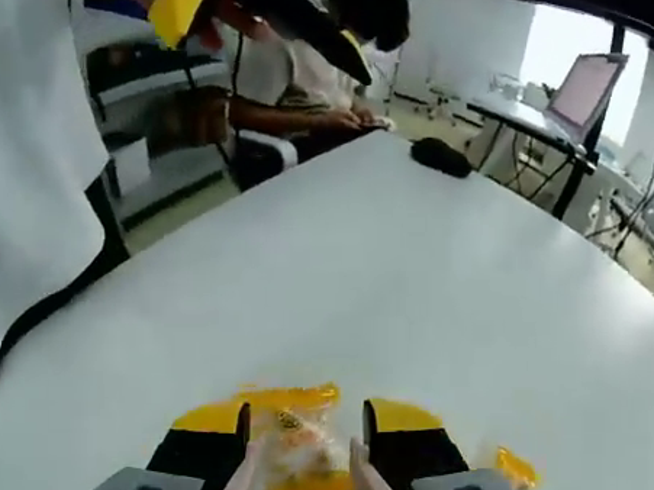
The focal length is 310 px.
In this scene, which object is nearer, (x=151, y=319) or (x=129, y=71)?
(x=151, y=319)

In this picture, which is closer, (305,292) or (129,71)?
(305,292)

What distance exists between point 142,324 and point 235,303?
0.069 meters

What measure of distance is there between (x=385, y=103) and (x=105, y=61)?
3254 mm

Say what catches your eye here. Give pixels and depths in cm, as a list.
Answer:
- white table (448, 292): 24.3 cm

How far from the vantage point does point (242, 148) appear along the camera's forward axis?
31.86 inches

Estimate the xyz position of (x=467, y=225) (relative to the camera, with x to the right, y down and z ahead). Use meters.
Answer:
(0.162, -0.024, 0.327)

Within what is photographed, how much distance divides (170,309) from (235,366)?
2.56 inches

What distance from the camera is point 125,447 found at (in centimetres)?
11.4

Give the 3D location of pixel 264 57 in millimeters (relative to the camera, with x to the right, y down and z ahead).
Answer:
(-171, -546, 754)

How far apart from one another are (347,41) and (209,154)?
1.643 metres

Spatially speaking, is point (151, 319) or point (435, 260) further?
point (435, 260)

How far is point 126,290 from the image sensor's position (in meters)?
0.195

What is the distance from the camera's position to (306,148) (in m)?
0.823

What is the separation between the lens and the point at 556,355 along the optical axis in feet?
0.664

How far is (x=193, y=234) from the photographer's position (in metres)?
0.252

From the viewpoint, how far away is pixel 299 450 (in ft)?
0.405

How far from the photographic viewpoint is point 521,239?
12.89 inches
